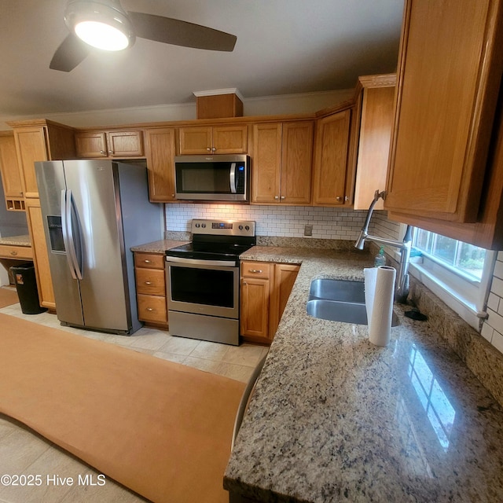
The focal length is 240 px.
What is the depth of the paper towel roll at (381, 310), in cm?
88.4
